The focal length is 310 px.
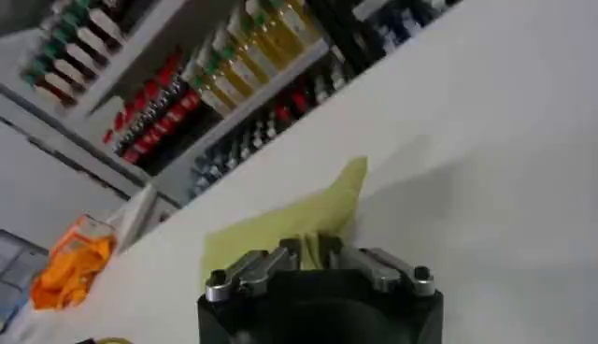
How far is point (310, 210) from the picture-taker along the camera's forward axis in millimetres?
335

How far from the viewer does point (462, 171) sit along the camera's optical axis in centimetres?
25.2

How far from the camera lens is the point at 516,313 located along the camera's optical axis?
172 mm

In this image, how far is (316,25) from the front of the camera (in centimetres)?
83.4

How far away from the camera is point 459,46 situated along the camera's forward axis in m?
0.35

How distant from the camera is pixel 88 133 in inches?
71.19

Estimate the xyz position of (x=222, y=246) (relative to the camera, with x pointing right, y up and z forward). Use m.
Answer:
(-0.105, -0.090, 0.408)

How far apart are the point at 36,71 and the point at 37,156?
1.19 m

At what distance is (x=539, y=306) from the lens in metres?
0.17

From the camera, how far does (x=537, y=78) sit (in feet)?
0.84

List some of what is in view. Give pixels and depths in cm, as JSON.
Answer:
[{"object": "T-shirt", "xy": [280, 224], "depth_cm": 35.7}]

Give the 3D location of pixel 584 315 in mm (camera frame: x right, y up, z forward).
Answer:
(142, -69, 155)

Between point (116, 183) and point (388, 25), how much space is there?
1.91m

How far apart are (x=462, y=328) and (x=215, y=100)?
100.0cm

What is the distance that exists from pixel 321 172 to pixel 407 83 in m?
0.15

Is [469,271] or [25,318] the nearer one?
[469,271]

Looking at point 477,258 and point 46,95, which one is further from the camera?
point 46,95
